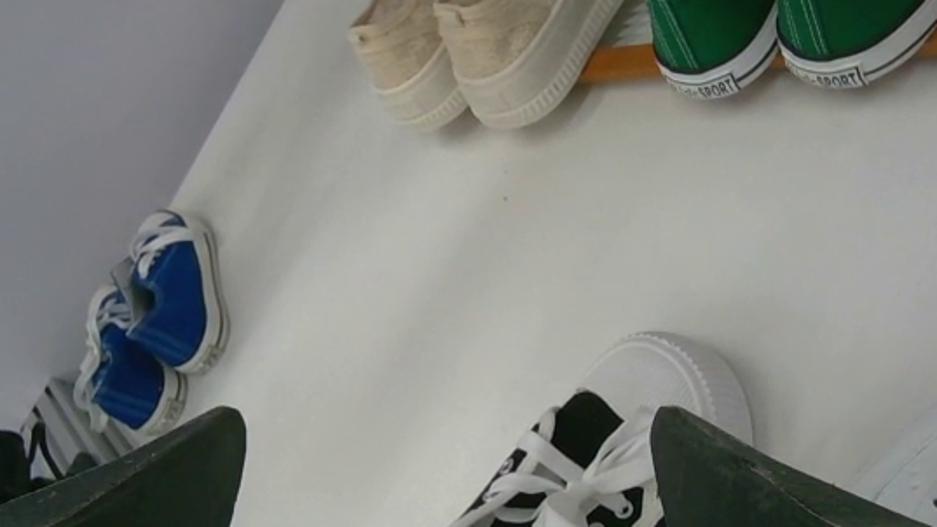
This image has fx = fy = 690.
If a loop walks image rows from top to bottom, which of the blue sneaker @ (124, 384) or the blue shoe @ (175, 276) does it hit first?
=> The blue shoe
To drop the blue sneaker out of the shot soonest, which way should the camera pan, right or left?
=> Right
